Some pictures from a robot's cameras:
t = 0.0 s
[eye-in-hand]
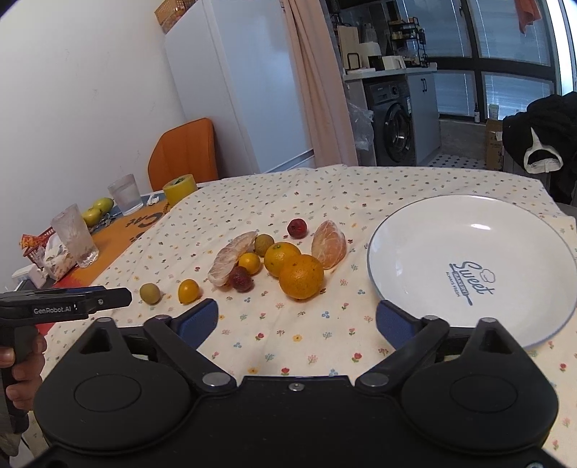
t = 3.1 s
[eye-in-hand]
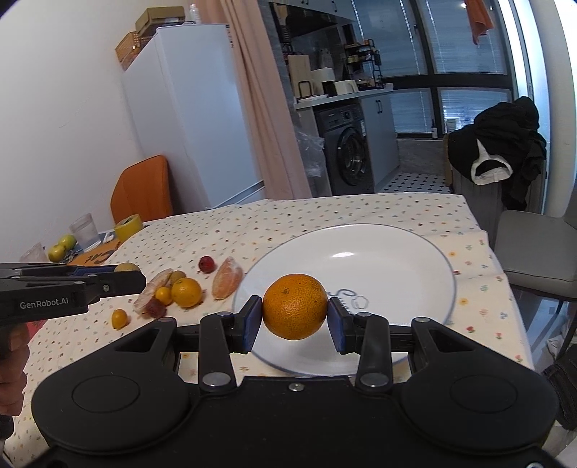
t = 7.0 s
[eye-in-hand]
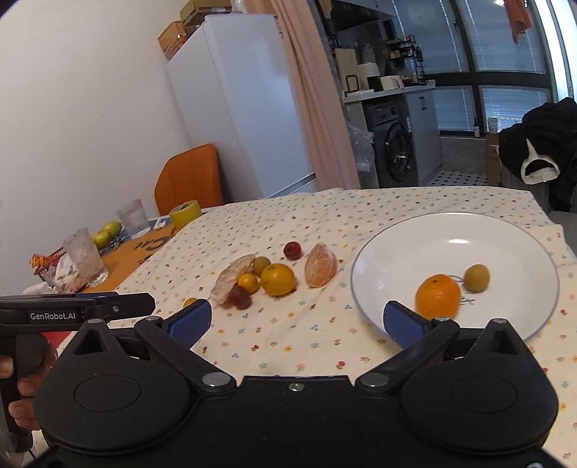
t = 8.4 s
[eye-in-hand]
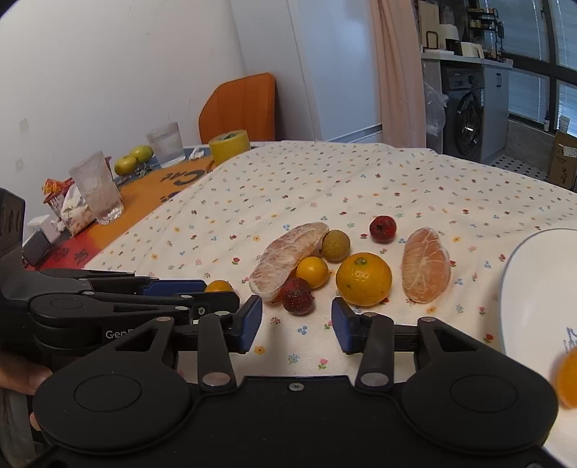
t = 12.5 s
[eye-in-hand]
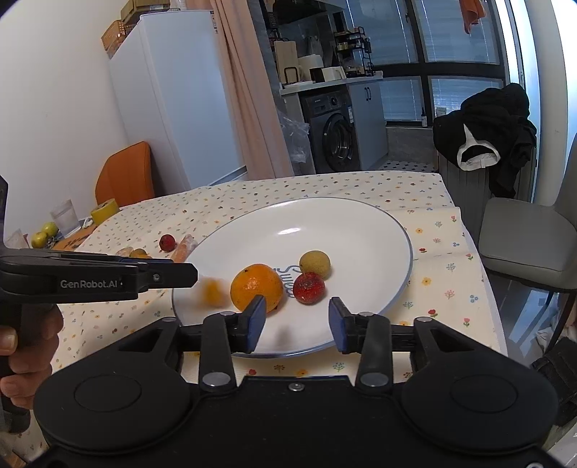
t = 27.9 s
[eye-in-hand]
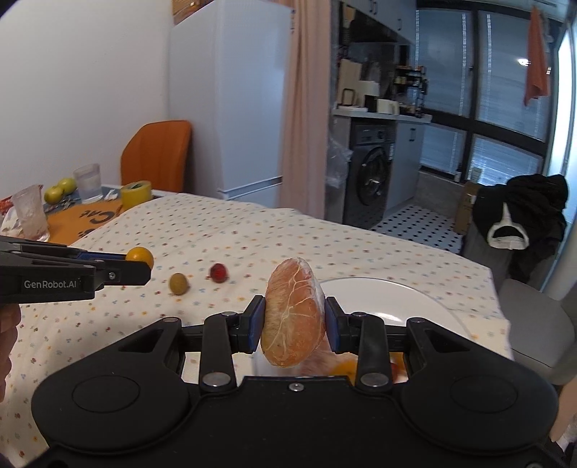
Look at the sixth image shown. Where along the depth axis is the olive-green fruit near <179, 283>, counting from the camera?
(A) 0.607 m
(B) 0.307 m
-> B
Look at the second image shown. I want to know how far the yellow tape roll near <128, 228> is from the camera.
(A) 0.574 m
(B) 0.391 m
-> A
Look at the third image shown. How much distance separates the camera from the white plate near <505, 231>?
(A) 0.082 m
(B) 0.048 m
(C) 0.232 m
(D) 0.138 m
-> C
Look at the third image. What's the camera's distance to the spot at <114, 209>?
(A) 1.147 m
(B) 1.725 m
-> A
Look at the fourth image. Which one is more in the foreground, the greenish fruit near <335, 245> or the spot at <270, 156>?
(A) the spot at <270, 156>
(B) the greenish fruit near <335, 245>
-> B
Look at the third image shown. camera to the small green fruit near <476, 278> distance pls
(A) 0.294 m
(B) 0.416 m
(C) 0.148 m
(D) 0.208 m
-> D
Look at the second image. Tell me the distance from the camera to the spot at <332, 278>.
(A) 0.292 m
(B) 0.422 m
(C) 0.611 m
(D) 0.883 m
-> A
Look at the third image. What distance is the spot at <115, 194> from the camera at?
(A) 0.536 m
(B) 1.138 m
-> B
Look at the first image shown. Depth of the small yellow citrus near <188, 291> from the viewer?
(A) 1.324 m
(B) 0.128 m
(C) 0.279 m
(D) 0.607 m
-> C
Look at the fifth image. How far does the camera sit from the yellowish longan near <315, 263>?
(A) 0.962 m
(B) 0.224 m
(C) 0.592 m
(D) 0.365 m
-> B
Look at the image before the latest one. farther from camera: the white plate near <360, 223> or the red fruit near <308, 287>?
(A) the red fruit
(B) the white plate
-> B
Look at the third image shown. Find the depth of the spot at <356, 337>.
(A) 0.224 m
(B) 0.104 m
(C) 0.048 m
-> A
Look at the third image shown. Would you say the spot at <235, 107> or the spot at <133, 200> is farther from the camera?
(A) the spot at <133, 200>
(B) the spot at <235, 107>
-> A
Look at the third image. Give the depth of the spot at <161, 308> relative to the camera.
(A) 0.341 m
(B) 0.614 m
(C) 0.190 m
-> A
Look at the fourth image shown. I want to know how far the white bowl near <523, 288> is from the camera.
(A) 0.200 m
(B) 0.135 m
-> B
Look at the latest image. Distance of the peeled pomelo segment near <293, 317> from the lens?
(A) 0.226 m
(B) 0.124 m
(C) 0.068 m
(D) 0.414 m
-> B
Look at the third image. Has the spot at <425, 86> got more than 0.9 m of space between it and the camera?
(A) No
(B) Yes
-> B
